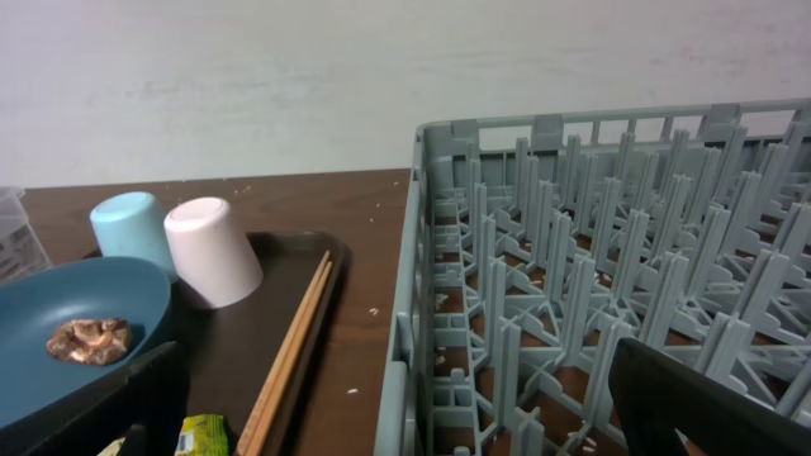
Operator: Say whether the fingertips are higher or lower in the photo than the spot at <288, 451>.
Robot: higher
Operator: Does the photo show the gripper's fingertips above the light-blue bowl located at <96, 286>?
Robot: no
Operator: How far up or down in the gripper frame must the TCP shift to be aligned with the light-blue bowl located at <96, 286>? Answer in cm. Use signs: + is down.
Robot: 13.2
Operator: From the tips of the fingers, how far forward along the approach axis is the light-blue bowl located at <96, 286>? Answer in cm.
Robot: 23.9
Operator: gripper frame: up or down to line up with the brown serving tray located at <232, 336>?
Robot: down
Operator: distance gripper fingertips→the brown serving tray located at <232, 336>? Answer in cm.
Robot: 29.0
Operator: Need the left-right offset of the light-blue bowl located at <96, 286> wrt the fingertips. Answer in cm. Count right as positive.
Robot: -27.7
